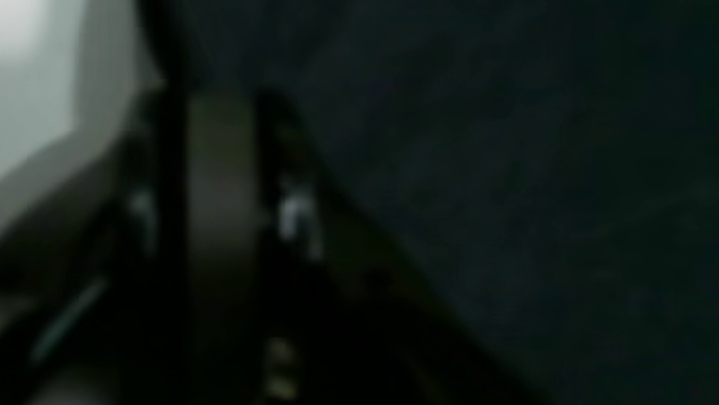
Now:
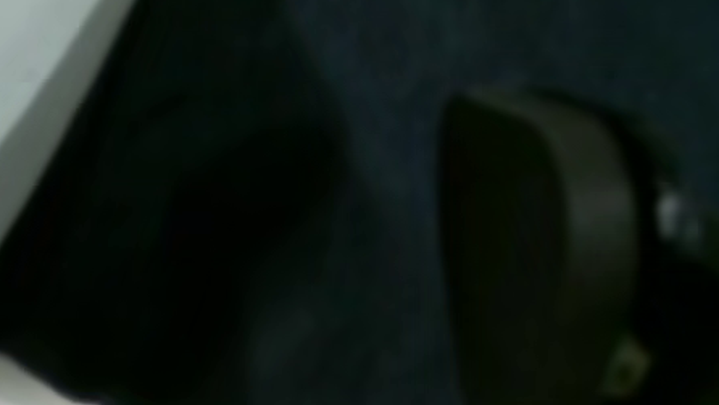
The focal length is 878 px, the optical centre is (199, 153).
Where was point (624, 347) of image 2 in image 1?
on the gripper
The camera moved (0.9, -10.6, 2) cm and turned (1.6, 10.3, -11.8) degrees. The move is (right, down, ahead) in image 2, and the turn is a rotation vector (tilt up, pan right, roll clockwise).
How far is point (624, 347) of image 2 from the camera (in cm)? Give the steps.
Same point in image 1: it moves with the camera, so can't triangulate
Estimated depth ~ 7.5 cm
